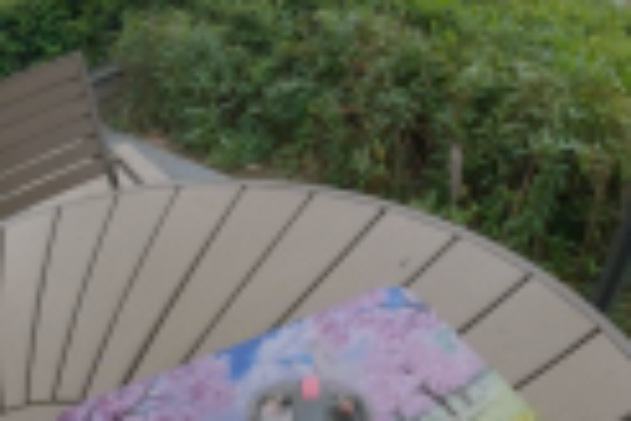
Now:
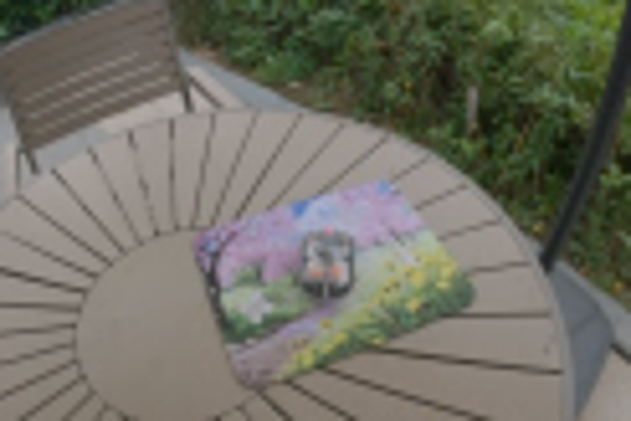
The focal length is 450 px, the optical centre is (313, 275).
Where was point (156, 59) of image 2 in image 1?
[76, 136]
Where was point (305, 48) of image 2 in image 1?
[261, 125]
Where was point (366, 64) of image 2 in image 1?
[331, 135]
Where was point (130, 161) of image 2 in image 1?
out of view
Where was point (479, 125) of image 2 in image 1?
[467, 190]
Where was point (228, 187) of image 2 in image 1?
[118, 317]
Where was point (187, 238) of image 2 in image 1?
out of view
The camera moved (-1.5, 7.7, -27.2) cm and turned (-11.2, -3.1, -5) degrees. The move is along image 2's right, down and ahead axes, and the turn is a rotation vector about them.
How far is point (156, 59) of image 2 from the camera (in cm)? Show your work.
Same point in image 1: (76, 136)
Lens distortion: too large to triangulate
Depth by eye ≈ 106.8 cm
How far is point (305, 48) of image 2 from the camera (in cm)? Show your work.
Same point in image 1: (261, 125)
Lens distortion: too large to triangulate
Depth by eye ≈ 224.4 cm
